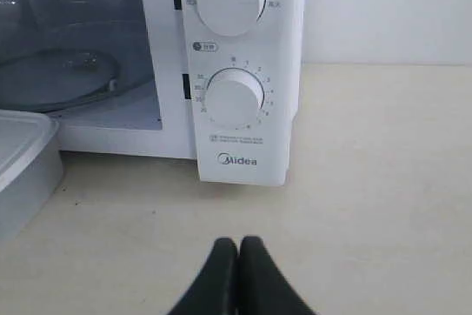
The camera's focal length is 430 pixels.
wrist-cam vertical offset from the gripper axis to the microwave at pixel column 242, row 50 = 3.4 cm up.
L/R of the container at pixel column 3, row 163 w.r.t. gripper = Left.
the microwave depth value = 31.2 cm.
forward TCP travel left to the container = 22.8 cm.
lateral gap from the fingertips to the microwave = 0.4 cm right.
